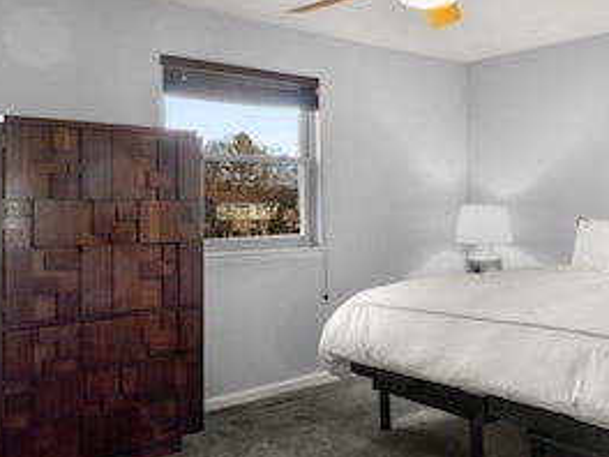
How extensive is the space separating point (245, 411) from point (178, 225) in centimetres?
127

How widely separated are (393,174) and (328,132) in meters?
0.68

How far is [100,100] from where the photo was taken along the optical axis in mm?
3635

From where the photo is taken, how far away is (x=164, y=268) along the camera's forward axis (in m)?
3.29

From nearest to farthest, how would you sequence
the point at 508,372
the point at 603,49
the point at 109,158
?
the point at 508,372 < the point at 109,158 < the point at 603,49

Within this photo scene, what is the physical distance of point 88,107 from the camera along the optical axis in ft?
11.8

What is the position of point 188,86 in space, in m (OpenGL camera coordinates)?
(-0.69, 0.85, -3.99)

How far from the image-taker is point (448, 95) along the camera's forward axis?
540 cm

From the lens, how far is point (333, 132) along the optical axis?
15.2ft

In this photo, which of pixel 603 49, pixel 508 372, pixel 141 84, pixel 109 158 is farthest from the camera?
pixel 603 49

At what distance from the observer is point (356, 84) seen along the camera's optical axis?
4763 mm

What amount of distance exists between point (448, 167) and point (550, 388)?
316cm

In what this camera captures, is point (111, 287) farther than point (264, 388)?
No

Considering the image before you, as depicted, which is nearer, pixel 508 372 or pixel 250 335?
pixel 508 372

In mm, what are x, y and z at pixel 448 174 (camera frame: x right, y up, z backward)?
(1188, 449, -5420)

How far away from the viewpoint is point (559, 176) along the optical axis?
494 centimetres

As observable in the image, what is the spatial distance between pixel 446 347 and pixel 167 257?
4.59 ft

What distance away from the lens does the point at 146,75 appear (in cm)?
380

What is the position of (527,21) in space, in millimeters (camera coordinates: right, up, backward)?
(1468, 1361, -4296)

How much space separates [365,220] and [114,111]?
1953 millimetres

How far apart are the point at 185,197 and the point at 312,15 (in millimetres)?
1549

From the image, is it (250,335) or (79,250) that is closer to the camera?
(79,250)

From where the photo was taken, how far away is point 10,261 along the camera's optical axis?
2866 millimetres
